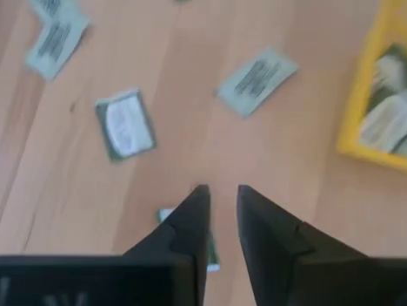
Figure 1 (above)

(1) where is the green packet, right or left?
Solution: left
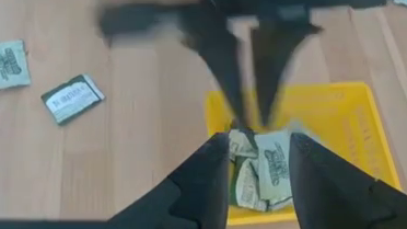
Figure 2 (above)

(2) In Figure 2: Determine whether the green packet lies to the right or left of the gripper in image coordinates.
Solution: left
